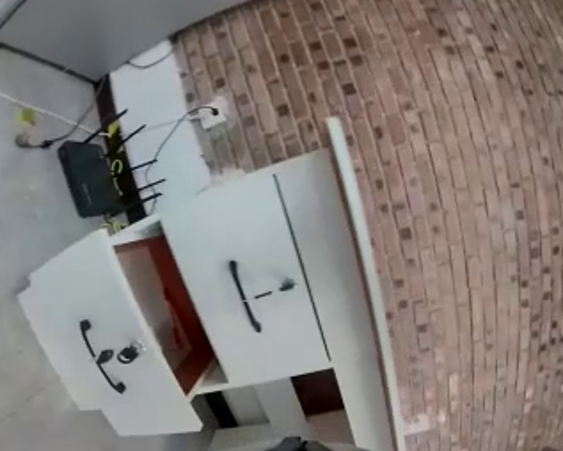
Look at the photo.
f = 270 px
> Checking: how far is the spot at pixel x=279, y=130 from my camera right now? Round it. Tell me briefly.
38 in, roughly.
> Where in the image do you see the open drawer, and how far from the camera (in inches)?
x=116, y=336, 12 in
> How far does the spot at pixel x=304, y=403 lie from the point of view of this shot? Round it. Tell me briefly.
It's roughly 33 in from the lens.
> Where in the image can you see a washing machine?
I don't see a washing machine.
